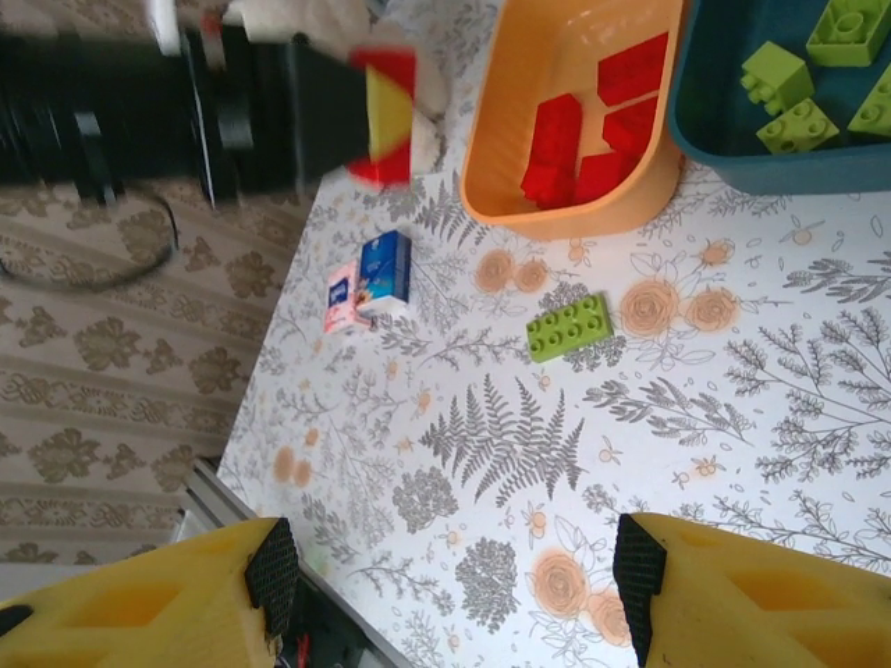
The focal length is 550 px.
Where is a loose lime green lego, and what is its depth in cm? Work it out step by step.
Location: (570, 326)
Opposite edges: (527, 345), (607, 312)
Apparent size = √((607 - 527)² + (345 - 312)²) = 87 px
Physical size ≈ 6.5 cm
Depth = focal length × physical size / apparent size = 550 × 6.5 / 87 = 41.1 cm
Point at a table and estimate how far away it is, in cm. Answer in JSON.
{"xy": [453, 585], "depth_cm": 41.3}
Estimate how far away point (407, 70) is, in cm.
25.1
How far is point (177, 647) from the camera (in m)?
0.055
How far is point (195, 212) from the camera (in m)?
0.696
